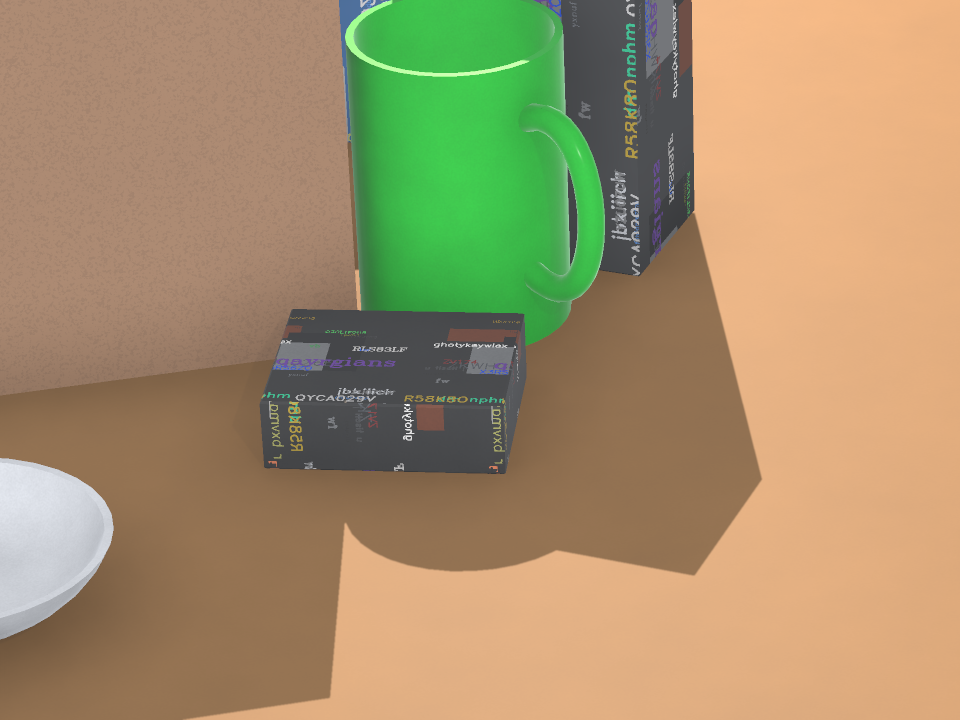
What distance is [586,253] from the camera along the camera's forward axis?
4.556 feet

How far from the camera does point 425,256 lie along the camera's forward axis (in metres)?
1.411

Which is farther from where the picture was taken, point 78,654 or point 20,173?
point 20,173

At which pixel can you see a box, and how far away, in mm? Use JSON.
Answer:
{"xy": [395, 391], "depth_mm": 1350}

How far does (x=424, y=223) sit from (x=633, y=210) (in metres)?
0.101

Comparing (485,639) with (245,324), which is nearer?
(485,639)

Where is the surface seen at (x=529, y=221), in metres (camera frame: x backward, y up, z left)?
(-1.412, 0.051, -0.018)

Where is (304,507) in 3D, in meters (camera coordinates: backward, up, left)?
(-1.335, -0.051, 0.061)

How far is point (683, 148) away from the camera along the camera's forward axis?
1.504 m

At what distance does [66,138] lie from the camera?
137.4 cm

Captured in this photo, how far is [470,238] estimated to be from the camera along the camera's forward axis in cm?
140.6

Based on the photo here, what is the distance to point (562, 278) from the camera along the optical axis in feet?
4.613

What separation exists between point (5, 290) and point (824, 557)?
0.319 metres

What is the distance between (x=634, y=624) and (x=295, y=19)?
0.862 ft

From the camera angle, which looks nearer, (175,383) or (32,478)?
(32,478)

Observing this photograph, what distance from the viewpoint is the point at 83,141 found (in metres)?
1.376

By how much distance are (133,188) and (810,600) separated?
0.298 m

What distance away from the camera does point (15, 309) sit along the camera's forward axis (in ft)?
4.596
